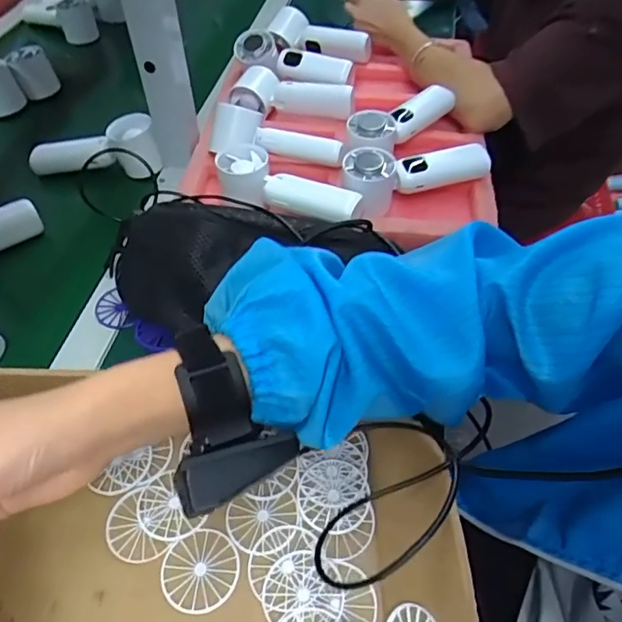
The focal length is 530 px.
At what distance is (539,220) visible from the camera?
3.146 feet

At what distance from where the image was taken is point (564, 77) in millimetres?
613

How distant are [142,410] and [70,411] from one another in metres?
0.035

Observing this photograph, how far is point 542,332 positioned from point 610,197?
5.102ft

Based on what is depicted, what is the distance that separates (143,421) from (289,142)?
0.394 m

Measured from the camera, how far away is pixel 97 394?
0.899ft

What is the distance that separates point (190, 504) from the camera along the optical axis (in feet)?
0.930

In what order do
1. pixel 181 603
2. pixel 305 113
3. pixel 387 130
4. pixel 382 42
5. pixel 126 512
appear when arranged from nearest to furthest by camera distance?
pixel 181 603, pixel 126 512, pixel 387 130, pixel 305 113, pixel 382 42

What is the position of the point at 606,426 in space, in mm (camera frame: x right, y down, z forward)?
(173, 68, 308)

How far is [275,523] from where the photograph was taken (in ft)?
1.202

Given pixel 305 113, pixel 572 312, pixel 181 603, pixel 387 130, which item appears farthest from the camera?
pixel 305 113

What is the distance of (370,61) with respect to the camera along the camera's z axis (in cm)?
75.6

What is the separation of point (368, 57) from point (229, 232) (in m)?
0.445

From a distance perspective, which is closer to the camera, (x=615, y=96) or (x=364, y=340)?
(x=364, y=340)

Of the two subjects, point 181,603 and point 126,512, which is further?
point 126,512

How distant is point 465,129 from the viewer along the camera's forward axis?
0.657 metres

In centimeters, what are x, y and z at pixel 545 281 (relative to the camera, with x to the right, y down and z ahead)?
(13.0, -1.6, 29.2)

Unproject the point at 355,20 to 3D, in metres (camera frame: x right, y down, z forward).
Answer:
(0.065, -0.421, 0.763)

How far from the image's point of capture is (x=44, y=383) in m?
0.360

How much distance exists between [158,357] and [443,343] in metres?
0.160

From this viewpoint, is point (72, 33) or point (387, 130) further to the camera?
point (72, 33)

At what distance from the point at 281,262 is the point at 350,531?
0.191m

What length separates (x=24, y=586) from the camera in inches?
13.69
